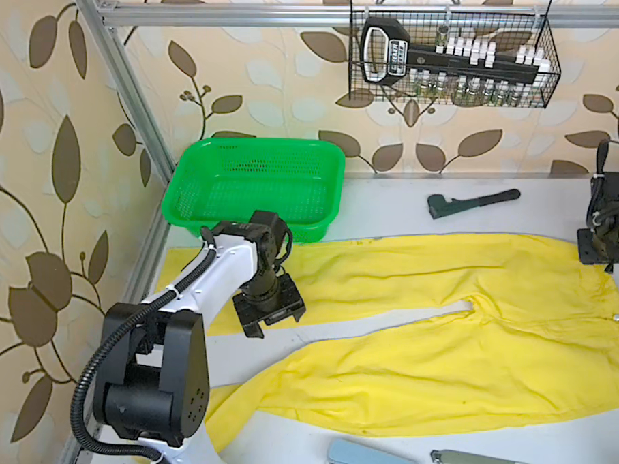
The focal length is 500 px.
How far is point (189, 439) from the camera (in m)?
0.50
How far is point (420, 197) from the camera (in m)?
1.23
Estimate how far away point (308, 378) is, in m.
0.91
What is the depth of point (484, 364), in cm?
92.0
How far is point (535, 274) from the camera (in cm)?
103.5
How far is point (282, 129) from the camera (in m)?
1.16
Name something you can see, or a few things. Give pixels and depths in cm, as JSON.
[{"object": "blue grey sharpening block", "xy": [347, 454], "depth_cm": 78.4}, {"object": "dark green pipe wrench", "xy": [438, 206], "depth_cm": 116.0}]
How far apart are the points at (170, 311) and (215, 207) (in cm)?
69.7
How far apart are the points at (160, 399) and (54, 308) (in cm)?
48.8
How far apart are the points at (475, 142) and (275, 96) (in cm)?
47.2
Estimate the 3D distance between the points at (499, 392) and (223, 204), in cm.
73.0
